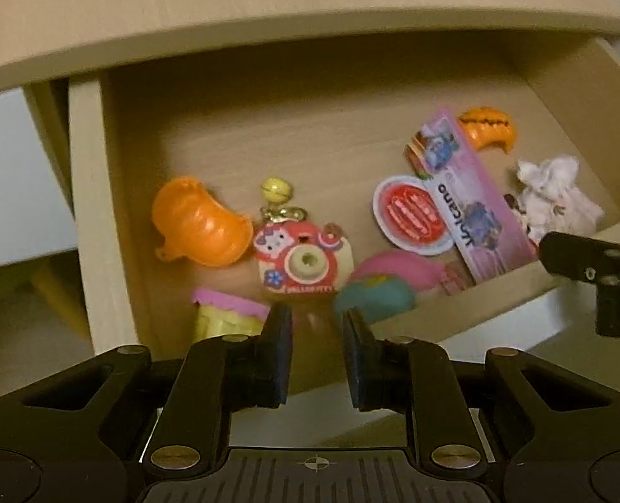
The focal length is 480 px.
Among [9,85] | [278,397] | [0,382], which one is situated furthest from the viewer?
[0,382]

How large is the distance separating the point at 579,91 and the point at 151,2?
1.157 ft

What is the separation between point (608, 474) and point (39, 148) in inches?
10.44

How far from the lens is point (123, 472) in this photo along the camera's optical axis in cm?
5.9

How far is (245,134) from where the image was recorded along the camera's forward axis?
32.7cm

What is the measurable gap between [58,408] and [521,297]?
19.1cm

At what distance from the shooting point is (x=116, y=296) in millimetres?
169

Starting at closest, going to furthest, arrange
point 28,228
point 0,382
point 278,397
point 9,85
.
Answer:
point 278,397, point 9,85, point 28,228, point 0,382

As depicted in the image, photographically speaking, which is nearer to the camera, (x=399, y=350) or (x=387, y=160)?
(x=399, y=350)

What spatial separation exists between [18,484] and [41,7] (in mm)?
244

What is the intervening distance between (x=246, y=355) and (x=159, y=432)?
3.5cm

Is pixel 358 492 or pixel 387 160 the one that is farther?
pixel 387 160

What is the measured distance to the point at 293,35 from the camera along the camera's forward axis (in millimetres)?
229

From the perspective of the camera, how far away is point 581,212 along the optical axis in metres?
0.312

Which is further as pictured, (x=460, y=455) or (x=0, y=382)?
(x=0, y=382)

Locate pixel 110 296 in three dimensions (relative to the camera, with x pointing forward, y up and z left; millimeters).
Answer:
(170, -18, 75)

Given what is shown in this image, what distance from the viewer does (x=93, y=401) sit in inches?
2.91

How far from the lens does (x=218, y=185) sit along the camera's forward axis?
0.994ft

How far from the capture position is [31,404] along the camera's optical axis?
0.073 metres

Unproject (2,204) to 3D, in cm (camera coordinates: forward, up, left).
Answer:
(24.3, 2.5, 18.3)

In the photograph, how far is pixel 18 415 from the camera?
0.067 meters

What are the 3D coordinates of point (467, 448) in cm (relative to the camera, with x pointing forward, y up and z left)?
(6.6, -3.0, -2.4)

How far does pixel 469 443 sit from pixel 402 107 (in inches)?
13.16
